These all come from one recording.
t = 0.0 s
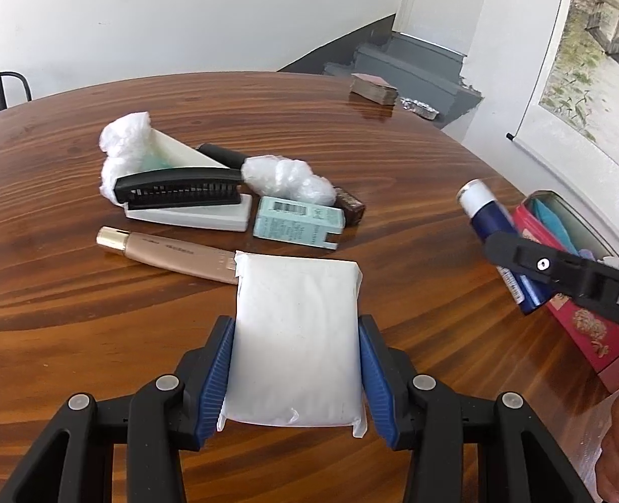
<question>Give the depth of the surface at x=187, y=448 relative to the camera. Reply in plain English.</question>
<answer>6.1 cm.</answer>
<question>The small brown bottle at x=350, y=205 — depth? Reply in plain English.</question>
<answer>Around 27.2 cm.</answer>
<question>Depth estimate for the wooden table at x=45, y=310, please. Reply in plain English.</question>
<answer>Estimated at 15.3 cm.</answer>
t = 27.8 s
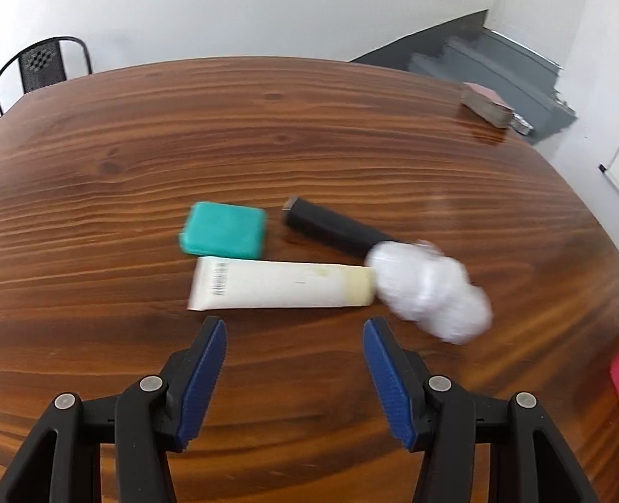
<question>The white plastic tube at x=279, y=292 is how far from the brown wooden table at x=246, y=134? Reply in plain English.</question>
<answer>Best guess: 19.8 cm.</answer>
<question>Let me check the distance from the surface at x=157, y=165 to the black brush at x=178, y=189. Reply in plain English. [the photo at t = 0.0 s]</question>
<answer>Looks like 4.8 cm.</answer>
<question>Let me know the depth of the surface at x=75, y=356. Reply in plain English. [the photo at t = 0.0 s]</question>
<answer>14.1 cm or so.</answer>
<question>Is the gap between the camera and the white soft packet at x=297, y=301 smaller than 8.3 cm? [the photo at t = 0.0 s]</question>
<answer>No.</answer>
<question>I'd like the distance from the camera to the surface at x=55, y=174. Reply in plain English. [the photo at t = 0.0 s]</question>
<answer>25.3 cm, roughly.</answer>
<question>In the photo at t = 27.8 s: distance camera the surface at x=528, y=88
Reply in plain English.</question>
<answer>That's 102.7 cm.</answer>
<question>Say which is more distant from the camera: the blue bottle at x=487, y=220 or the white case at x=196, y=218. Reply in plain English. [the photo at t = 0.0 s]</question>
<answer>The white case is further away.</answer>
